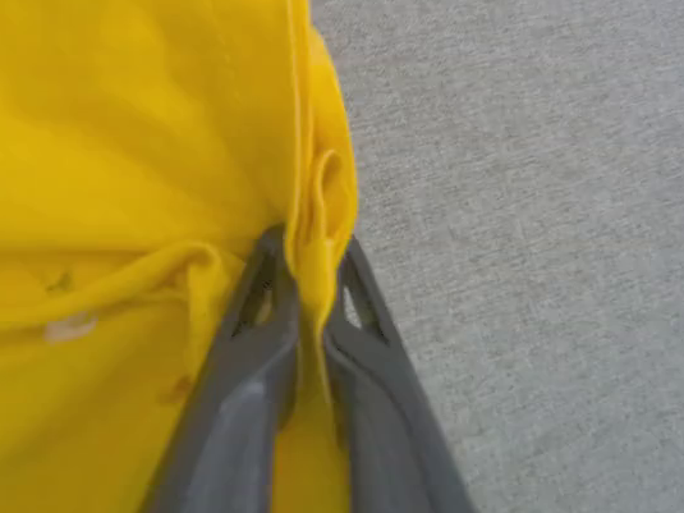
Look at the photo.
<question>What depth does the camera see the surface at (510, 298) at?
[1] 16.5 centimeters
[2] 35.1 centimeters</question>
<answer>1</answer>
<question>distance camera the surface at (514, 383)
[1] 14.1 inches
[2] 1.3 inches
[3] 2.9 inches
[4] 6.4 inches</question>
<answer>4</answer>
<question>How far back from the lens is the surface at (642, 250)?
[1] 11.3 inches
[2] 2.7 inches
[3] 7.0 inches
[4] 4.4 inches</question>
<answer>3</answer>
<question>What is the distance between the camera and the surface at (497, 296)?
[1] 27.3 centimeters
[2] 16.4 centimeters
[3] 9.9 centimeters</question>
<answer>2</answer>
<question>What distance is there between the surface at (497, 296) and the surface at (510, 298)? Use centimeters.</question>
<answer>0.4 centimeters</answer>
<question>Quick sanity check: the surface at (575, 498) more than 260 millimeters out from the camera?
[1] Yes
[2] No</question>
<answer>2</answer>
